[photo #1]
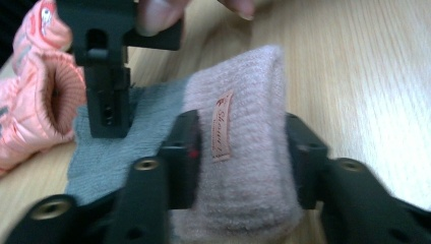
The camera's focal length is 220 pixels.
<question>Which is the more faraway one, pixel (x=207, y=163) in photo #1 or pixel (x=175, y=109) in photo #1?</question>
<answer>pixel (x=175, y=109) in photo #1</answer>
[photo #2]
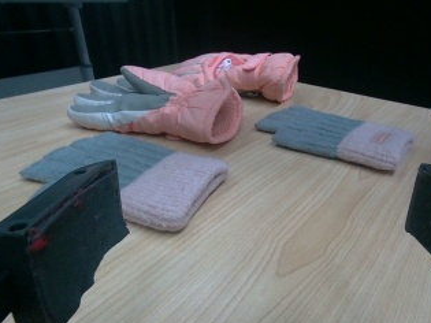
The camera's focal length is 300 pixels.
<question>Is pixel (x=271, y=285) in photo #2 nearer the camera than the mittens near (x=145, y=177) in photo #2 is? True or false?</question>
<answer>True</answer>
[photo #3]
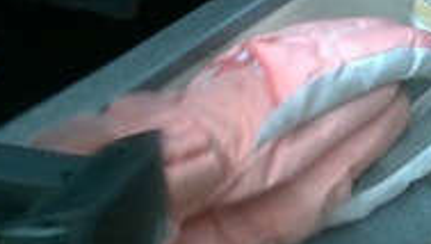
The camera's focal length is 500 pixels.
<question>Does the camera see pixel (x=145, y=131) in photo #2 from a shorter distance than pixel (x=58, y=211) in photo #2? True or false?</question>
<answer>False</answer>
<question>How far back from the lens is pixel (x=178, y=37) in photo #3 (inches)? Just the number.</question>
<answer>57</answer>
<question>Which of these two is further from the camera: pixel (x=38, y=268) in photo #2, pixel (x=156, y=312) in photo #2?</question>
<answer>pixel (x=156, y=312) in photo #2</answer>
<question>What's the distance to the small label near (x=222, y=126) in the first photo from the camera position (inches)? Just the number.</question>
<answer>4</answer>
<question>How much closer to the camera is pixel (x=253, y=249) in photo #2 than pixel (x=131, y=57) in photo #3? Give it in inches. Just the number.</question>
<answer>50</answer>
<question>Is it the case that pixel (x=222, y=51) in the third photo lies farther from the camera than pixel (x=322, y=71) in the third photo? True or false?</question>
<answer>True</answer>
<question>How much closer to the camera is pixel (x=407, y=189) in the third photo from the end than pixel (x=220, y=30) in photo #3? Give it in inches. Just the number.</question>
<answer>8</answer>
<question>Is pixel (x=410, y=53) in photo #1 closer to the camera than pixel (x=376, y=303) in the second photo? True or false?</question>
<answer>True</answer>
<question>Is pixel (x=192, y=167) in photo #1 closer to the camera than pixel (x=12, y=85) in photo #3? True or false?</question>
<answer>True</answer>
